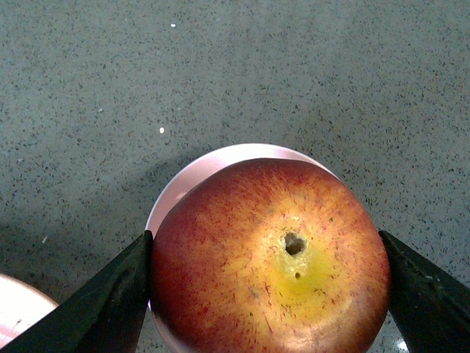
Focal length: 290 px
Q1. How big is the sideways gap from the hand to the plate at [25, 305], and which way? I need it in centimetres. Leave out the unit. Use signs: + is right.
A1. -11.3

Q2. How much do I need to move up or down, in my own frame, to center the gripper on the plate at [25, 305]? I need it in centimetres. Leave out the unit. Count down as positive.
A2. +5.7

Q3. Say how far the tool tip is from the apple. I need it in centimetres. Leave out the unit.
A3. 2.7

Q4. Looking down the gripper's axis, how far ahead of the tips is the plate at [25, 305]? I need it in centimetres. Leave out the unit.
A4. 1.7

